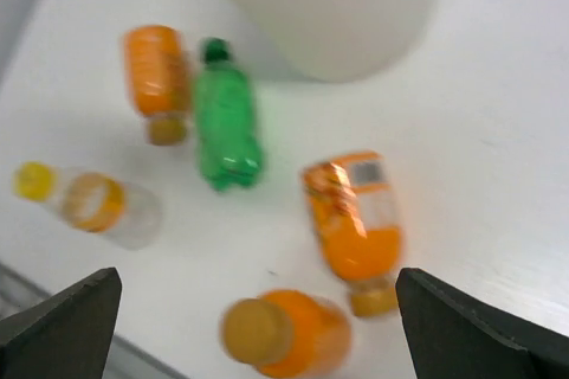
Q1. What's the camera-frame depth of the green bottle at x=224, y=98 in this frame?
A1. Approx. 17.2in.

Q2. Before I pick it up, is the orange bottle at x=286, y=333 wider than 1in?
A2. Yes.

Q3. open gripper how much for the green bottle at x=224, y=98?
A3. Approx. 2.3in.

